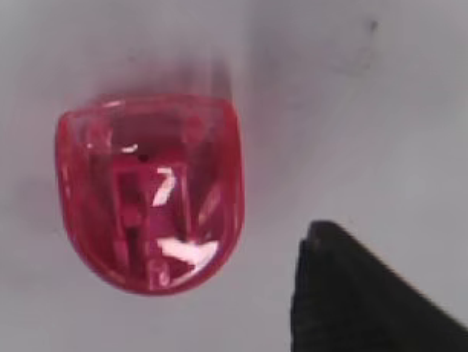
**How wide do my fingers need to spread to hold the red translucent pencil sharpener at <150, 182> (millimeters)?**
35 mm

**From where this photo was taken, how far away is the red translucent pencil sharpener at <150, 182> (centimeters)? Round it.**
15 cm

